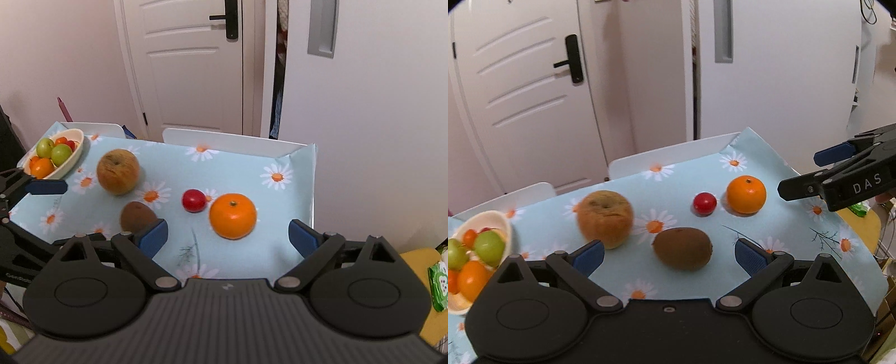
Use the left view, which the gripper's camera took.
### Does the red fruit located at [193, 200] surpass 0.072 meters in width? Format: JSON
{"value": false}

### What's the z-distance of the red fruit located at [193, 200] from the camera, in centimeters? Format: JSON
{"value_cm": 27.3}

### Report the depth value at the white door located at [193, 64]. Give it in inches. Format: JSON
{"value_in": 44.1}

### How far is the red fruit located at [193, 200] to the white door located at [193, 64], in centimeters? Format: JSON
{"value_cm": 109.3}

